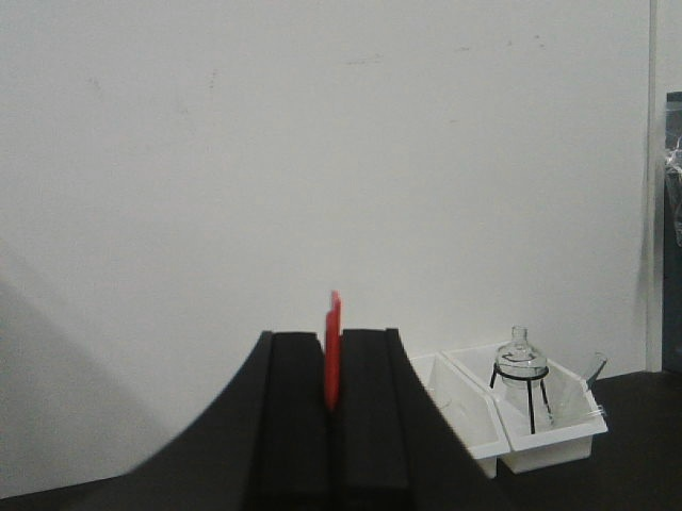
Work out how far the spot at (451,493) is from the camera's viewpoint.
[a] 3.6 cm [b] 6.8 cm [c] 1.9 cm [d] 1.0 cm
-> [b] 6.8 cm
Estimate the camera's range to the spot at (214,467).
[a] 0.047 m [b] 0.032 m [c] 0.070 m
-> [c] 0.070 m
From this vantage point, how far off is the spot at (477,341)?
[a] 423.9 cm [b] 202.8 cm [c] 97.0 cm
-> [c] 97.0 cm
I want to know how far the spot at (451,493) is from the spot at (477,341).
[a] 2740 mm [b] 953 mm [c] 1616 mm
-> [b] 953 mm
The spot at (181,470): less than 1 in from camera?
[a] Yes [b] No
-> [b] No
